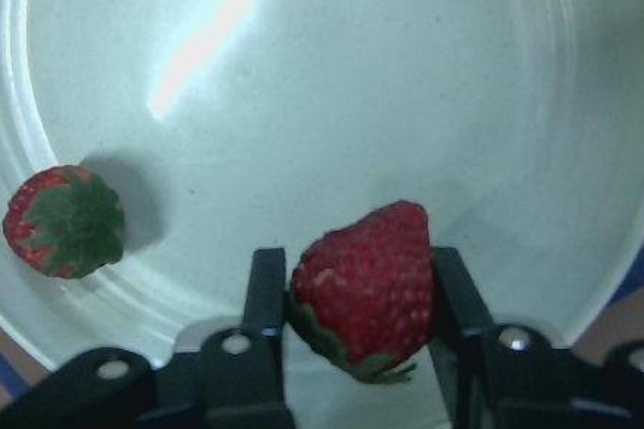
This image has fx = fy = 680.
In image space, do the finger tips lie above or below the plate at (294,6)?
Below.

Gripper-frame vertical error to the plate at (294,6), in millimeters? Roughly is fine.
65 mm up.

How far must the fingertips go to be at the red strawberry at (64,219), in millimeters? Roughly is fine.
Roughly 78 mm.

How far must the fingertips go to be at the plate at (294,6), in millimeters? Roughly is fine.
Roughly 72 mm.

